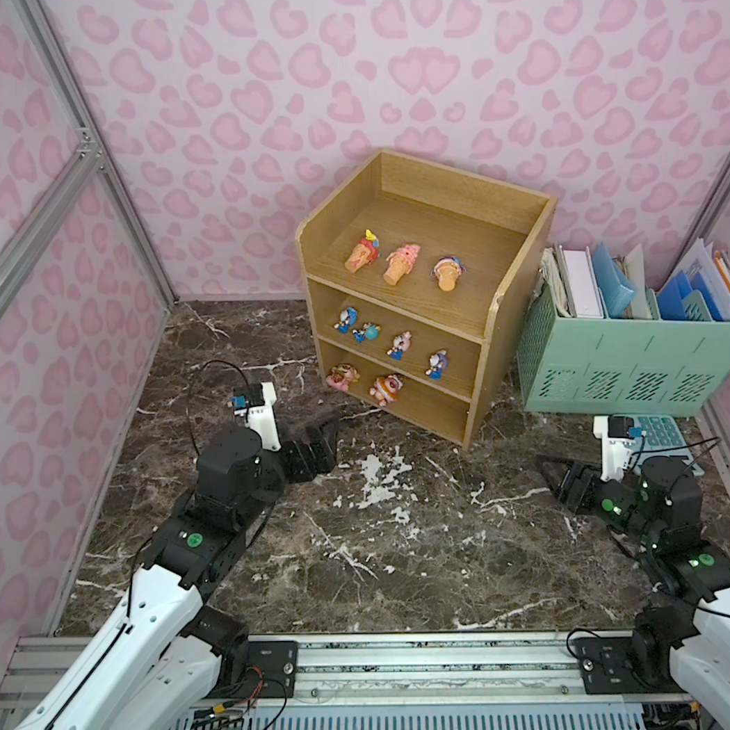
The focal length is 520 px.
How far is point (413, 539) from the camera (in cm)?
87.3
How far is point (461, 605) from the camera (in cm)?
80.7
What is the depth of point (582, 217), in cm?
112.0
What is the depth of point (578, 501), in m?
0.70
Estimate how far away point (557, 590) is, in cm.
82.2
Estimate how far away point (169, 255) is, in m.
1.19
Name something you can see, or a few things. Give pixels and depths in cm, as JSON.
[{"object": "blue pink pig figure", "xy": [402, 341], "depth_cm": 89.2}, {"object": "wooden three-tier shelf", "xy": [416, 268], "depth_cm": 80.8}, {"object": "small purple figure toy", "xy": [438, 360], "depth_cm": 86.6}, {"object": "pink red toy", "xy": [386, 389], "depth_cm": 99.9}, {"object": "pink ice cream cone toy", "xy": [402, 261], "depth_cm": 79.0}, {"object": "sprinkled ice cream cone toy", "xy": [368, 249], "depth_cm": 81.3}]
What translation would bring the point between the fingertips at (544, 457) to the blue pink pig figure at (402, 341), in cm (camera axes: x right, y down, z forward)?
-22.0, -18.0, 8.3
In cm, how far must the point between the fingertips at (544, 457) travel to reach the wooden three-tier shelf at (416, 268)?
35.5
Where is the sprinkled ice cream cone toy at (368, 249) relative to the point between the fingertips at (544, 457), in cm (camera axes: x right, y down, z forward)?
-27.5, -32.5, 0.4
